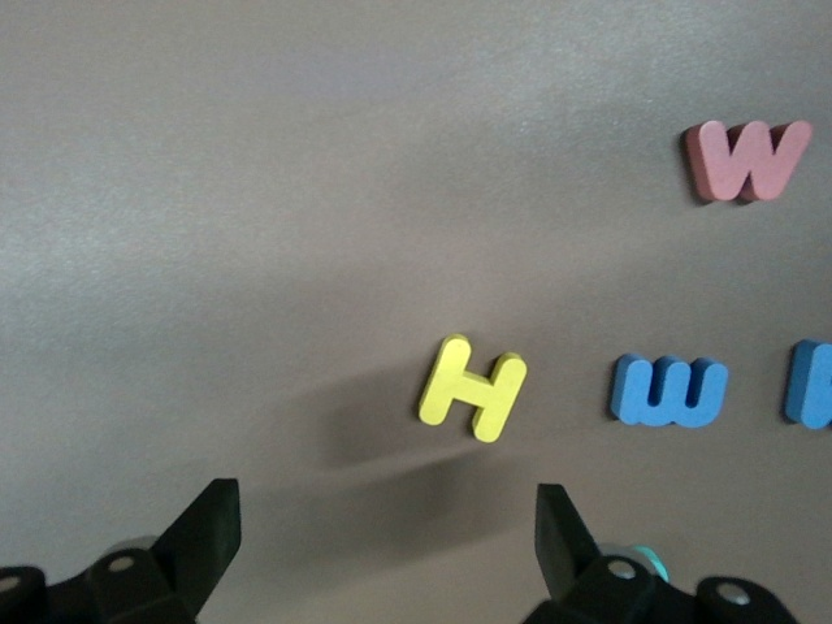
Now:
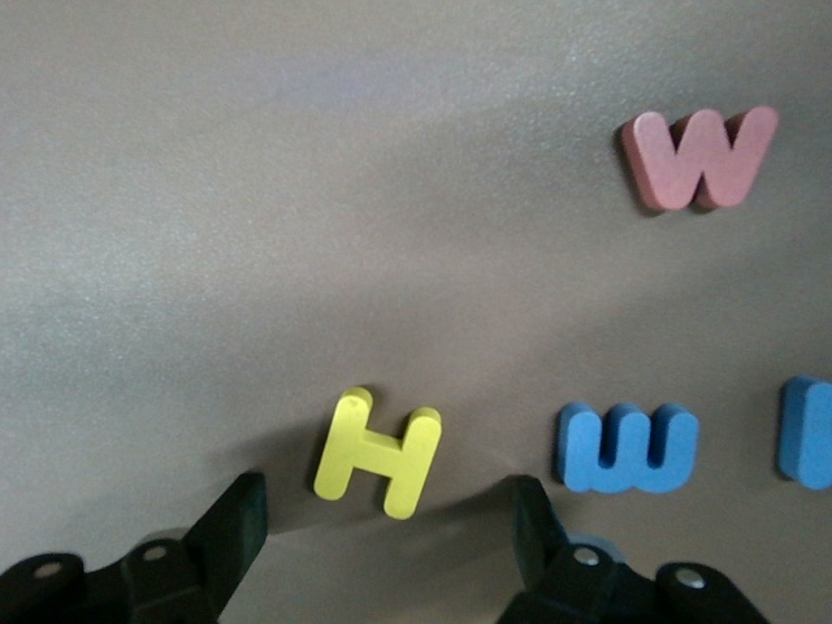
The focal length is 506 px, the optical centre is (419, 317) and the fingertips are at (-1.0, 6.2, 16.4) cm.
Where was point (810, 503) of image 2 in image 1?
[810, 441]
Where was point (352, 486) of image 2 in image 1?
[451, 414]
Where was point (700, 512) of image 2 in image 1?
[721, 446]
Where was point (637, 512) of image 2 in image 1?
[674, 444]
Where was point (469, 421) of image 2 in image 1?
[546, 365]
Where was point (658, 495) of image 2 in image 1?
[692, 430]
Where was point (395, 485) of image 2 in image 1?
[486, 414]
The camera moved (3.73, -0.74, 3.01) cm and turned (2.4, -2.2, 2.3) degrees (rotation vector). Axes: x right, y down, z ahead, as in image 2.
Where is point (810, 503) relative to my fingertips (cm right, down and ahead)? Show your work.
Same point in image 1: (810, 441)
Lens distortion: small
Without the rotation = (810, 441) rotated by (-2.4, 2.2, -2.3) degrees = (852, 451)
Parallax in y = 451 - 503 = -52 px
Pixels from centre = 451 - 317 = 134 px
Depth = (focal length × move down - pixels from centre × move ahead) / parallax = (506 × (-0.74) - 134 × 3.01) / (-52) = (-374.44 - 403.34) / (-52) = -777.78 / (-52) = 15.0 cm
Right of the camera ≈ 11.7 cm
Down from the camera ≈ 5.6 cm
Offset = (right, down, depth) - fingertips = (11.7, 5.6, 15.0) - (-1.0, 6.2, 16.4) = (12.7, -0.6, -1.4) cm
Would closing now pinch that exact spot? no
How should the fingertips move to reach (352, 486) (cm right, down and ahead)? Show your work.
Same point in image 1: (451, 414)
Lens distortion: small
Without the rotation = (451, 414) rotated by (-2.4, 2.2, -2.3) degrees = (475, 435)
Parallax in x = 475 - 352 = 123 px
Pixels from centre = 475 - 419 = 56 px
Depth = (focal length × move right - pixels from centre × move ahead) / parallax = (506 × 3.73 - 56 × 3.01) / 123 = (1887.38 - 168.56) / 123 = 1718.82 / 123 = 14.0 cm
Right of the camera = (x - centre x) × depth / focal length = (352 - 419) × 14.0 / 506 = -1.9 cm
Down from the camera = (y - centre y) × depth / focal length = (486 - 317) × 14.0 / 506 = 4.7 cm
Offset = (right, down, depth) - fingertips = (-1.9, 4.7, 14.0) - (-1.0, 6.2, 16.4) = (-0.9, -1.5, -2.4) cm
Would closing now pinch that exact spot? maybe
